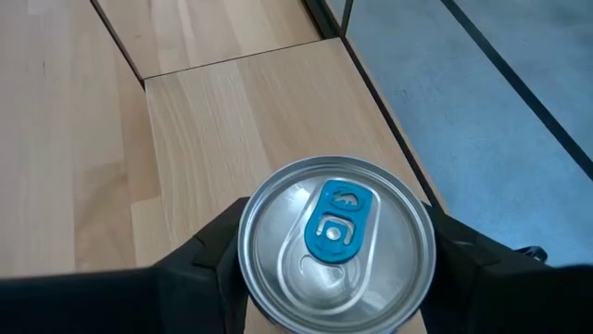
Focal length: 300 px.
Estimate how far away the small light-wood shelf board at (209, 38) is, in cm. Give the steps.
Physical size ≈ 23.7 cm
Edge pixels: (120, 38), (318, 38)
Size in pixels = 318 - 120 = 198 px
Distance = focal length * physical size / size in pixels = 300 * 23.7 / 198 = 35.9 cm
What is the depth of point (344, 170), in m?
0.09
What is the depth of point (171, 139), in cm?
24.8
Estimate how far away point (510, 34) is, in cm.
155.5
